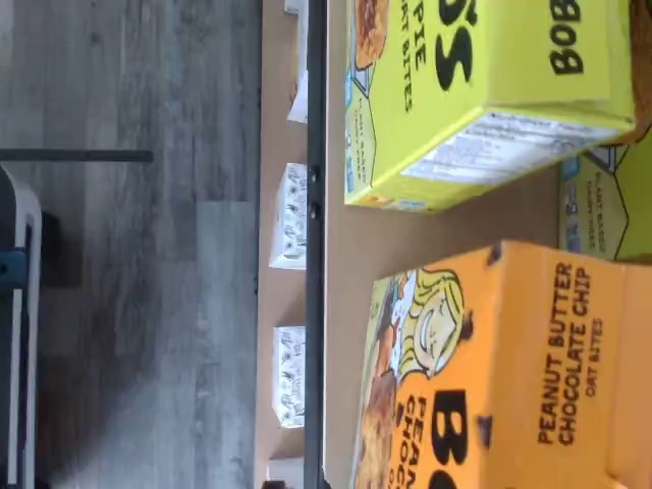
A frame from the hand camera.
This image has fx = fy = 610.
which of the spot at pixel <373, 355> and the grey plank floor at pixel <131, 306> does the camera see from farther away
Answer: The grey plank floor at pixel <131, 306>.
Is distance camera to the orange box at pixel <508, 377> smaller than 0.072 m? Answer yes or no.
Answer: No.
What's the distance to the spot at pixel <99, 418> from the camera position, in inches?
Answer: 37.6 in.
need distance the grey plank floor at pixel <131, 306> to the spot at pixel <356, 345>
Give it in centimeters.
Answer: 75.8 cm.
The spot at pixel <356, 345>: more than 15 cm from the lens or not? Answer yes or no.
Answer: Yes.
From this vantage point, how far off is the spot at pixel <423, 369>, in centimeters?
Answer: 20.5 cm.
